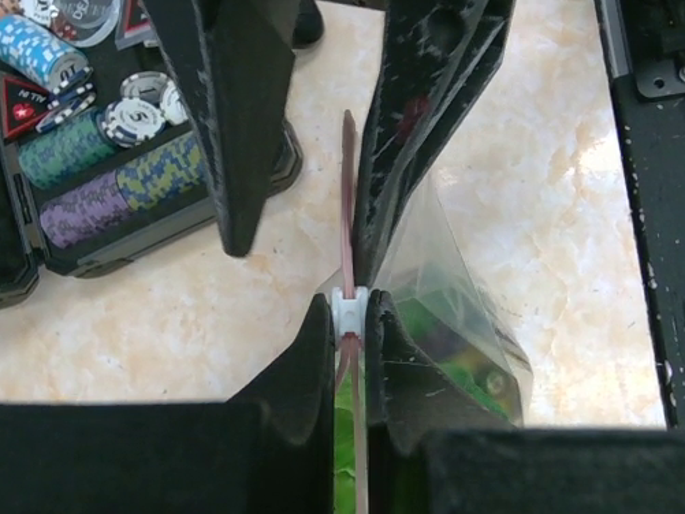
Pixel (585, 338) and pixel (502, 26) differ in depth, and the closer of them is pixel (502, 26).
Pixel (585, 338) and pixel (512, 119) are 0.17 m apart.
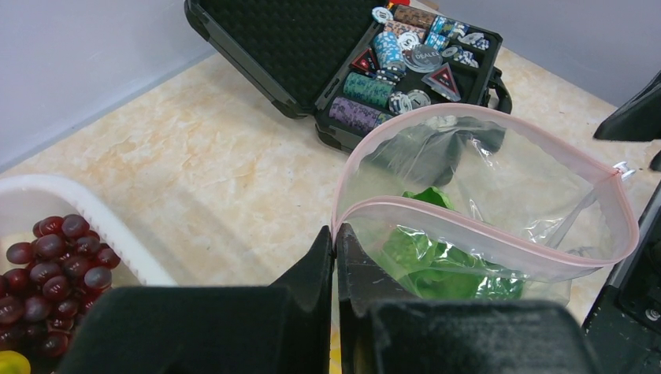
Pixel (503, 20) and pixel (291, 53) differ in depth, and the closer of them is pixel (291, 53).
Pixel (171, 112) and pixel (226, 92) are 0.09 m apart.
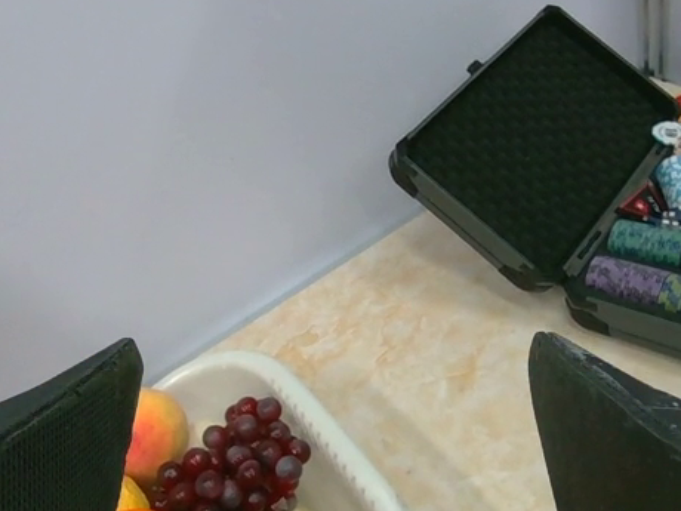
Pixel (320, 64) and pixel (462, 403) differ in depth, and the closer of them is pixel (462, 403).
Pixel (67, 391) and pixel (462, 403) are 0.55 m apart.
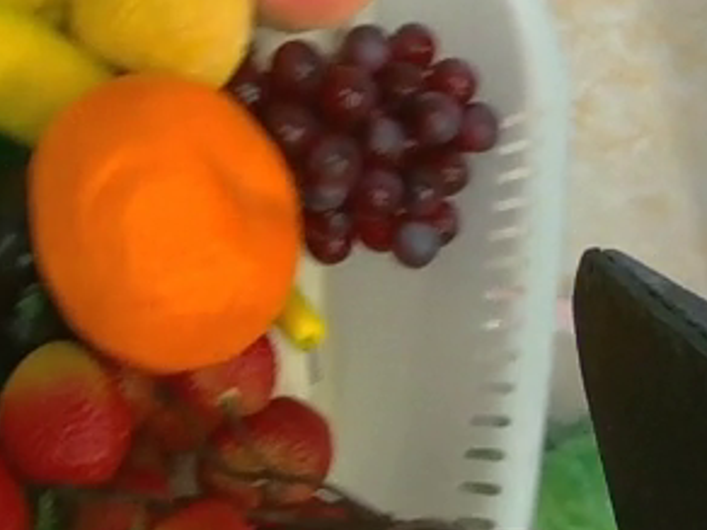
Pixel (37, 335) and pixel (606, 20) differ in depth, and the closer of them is pixel (37, 335).
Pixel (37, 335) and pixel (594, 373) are 0.19 m apart.
